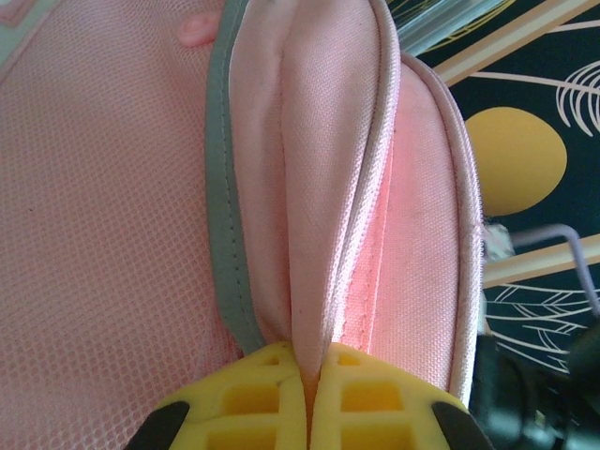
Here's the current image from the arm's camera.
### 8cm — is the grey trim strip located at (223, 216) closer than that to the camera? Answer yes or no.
no

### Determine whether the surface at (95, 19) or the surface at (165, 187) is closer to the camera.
the surface at (165, 187)

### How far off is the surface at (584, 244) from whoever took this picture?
~56.9cm

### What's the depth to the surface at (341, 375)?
~7.4cm

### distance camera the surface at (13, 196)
~12.8cm

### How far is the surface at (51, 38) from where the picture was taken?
~16.0cm

